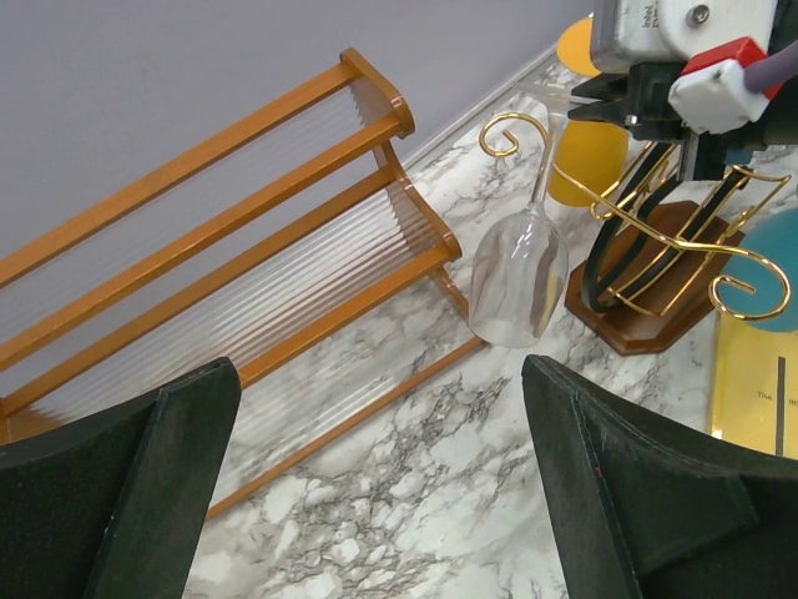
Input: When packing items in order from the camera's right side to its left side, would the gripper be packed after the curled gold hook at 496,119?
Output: Yes.
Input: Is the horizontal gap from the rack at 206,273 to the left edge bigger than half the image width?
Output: No.
